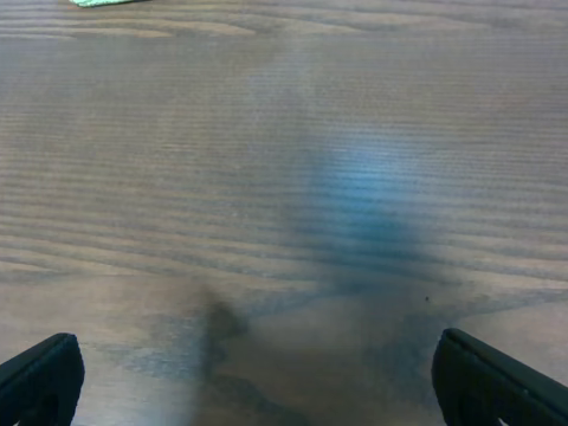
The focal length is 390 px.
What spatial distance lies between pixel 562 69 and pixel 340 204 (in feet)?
0.56

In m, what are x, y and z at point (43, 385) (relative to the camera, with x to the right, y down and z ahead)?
(-0.053, 0.038, 0.080)

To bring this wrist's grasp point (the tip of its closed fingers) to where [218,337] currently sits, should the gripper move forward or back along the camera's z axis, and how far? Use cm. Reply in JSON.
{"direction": "forward", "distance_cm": 8.0}

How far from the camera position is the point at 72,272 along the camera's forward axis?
0.620 ft

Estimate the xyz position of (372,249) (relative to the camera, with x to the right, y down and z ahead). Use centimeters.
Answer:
(4.3, 1.8, 19.5)

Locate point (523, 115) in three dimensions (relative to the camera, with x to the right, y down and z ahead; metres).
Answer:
(0.138, -0.057, 0.234)

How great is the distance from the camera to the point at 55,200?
209 millimetres

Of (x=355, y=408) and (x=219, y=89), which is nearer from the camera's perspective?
(x=355, y=408)

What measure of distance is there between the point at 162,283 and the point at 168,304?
0.038ft

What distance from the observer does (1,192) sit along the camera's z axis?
8.34 inches

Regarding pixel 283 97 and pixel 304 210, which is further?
pixel 283 97

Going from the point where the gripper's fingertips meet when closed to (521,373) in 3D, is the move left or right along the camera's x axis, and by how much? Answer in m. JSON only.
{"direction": "right", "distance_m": 0.052}

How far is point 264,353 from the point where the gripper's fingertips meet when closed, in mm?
82

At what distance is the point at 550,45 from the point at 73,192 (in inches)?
12.26

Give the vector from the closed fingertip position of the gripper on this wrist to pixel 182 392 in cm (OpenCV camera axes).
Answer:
(-3.5, 4.4, 6.9)

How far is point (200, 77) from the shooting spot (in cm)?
25.3

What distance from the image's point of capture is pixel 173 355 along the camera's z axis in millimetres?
170

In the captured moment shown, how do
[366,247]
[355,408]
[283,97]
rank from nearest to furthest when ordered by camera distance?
[355,408], [366,247], [283,97]

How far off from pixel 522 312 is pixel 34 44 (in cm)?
35.3

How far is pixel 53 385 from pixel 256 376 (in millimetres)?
98

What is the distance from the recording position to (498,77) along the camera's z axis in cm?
24.9

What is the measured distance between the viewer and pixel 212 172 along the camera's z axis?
217mm

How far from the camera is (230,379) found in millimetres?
166

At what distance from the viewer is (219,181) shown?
21.4 cm

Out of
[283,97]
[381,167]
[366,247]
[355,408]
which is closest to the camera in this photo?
[355,408]

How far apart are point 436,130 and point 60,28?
280mm

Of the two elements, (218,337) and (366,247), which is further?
(366,247)
